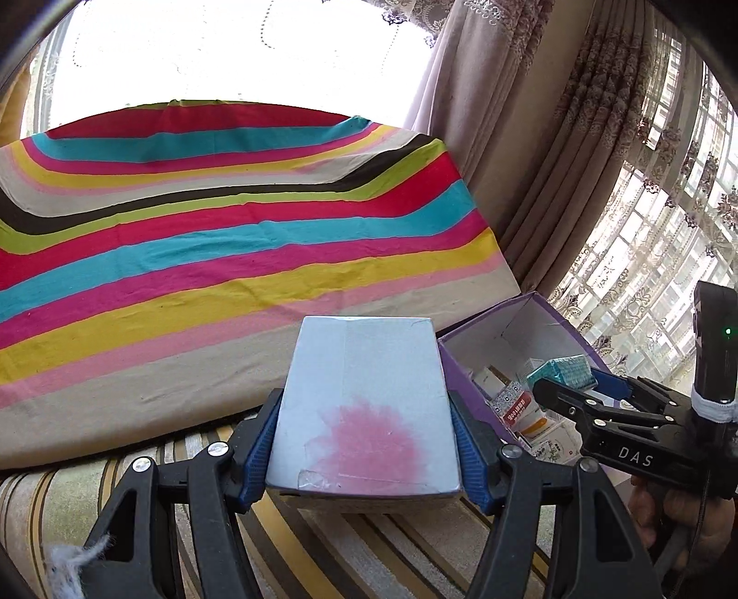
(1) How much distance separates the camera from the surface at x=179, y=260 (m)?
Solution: I'd estimate 0.241m.
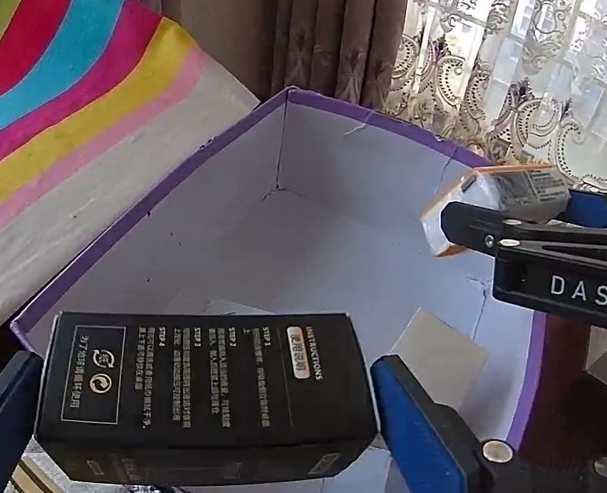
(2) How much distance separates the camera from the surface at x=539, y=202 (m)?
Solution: I'd estimate 0.180m.
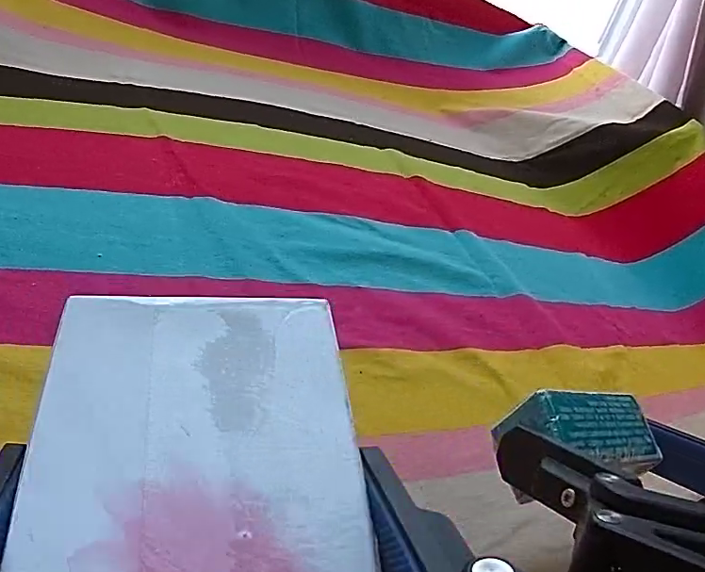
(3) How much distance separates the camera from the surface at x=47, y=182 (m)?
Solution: I'd estimate 0.260m.
